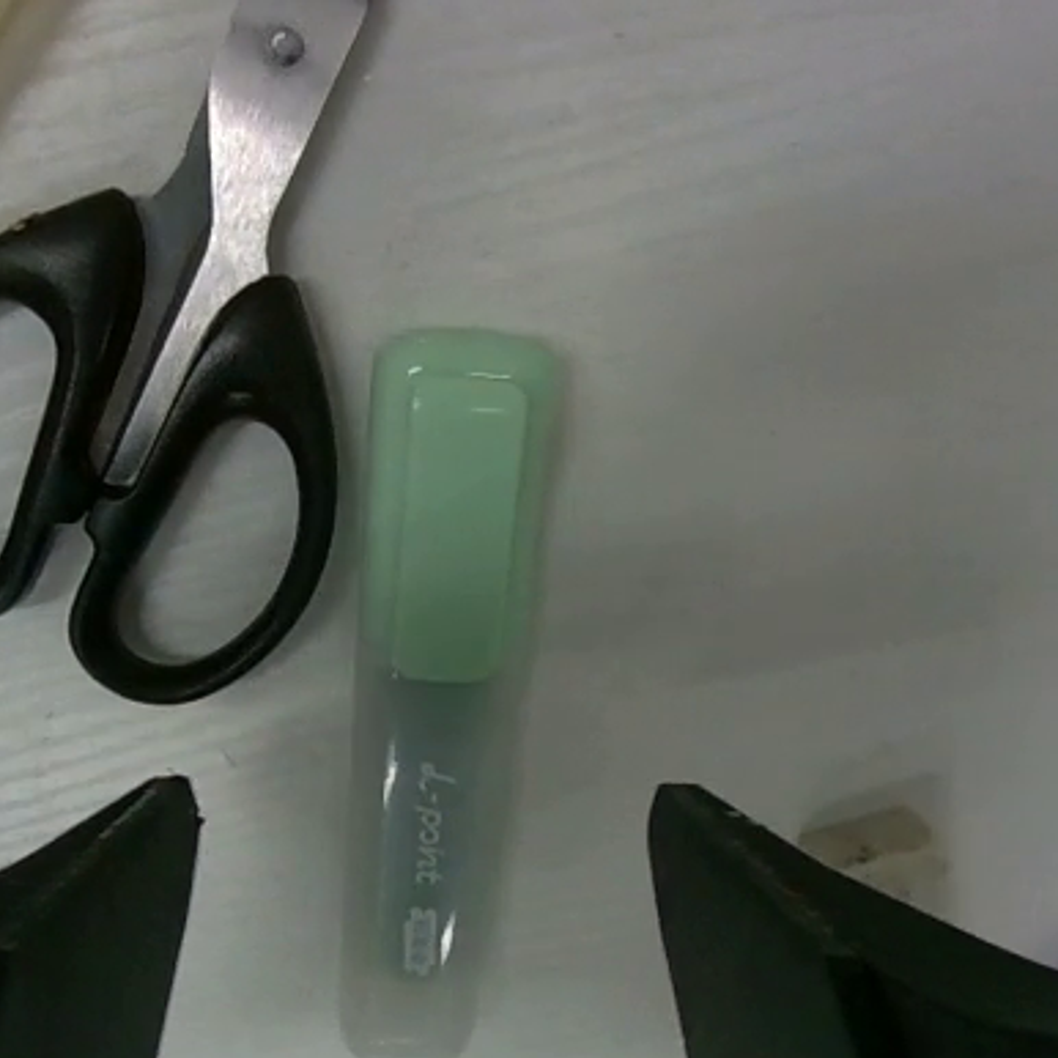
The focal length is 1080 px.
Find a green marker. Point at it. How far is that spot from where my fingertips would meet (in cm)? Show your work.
Where the fingertips would meet: pixel (418, 805), depth ≈ 14.9 cm
Green marker: pixel (467, 404), depth ≈ 13.6 cm
Ahead = object depth − fingertip depth = 13.6 − 14.9 = -1.3 cm
Right of the fingertips ≈ 0.6 cm
Down from the fingertips ≈ -5.2 cm
Total distance = √(ahead² + right² + down²) = √((-1.3)² + 0.6² + (-5.2)²) = 5.4 cm
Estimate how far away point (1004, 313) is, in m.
0.147
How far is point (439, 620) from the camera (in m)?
0.146
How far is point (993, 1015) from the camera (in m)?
0.066
